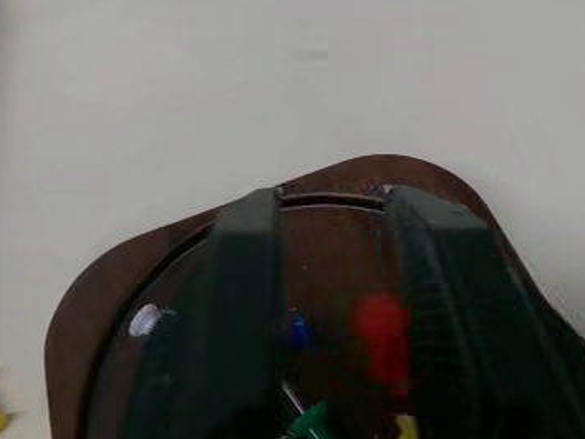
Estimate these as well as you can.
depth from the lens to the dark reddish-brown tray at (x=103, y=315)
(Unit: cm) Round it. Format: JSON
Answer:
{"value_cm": 13}
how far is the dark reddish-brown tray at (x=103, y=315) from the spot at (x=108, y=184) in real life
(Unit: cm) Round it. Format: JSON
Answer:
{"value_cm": 4}
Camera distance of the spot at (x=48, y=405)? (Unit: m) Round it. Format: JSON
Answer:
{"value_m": 0.13}
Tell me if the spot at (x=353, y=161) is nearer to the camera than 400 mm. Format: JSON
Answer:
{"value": true}
